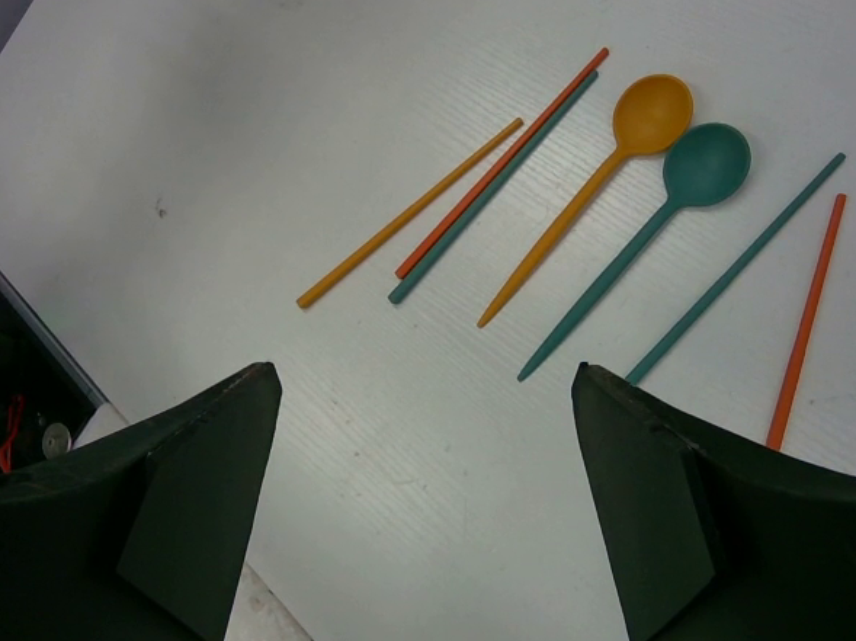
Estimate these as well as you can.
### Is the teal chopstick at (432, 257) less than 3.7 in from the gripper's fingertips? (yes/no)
No

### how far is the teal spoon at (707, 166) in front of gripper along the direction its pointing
6.6 in

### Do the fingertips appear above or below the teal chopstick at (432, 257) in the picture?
Below

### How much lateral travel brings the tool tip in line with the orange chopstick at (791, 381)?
Right 7.2 in

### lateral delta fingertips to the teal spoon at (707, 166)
Right 5.8 in

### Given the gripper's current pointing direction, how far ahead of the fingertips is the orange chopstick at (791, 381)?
2.9 in

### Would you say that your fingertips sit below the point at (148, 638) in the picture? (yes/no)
No

